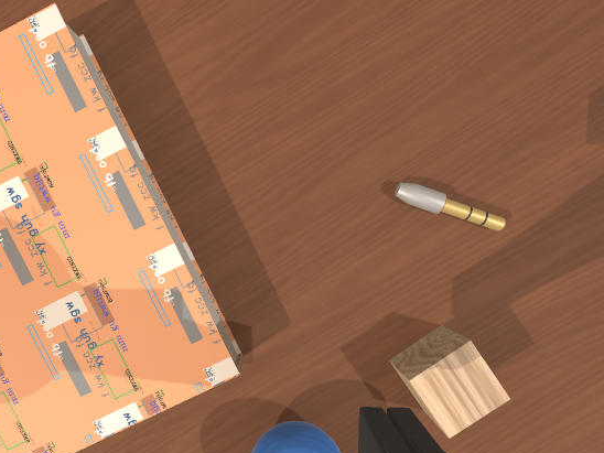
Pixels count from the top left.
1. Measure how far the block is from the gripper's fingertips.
2.0 inches.
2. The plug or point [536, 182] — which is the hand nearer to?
The plug.
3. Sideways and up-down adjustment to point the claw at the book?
5.4 inches left; 2.0 inches up.
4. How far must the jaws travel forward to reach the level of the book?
1.4 inches.
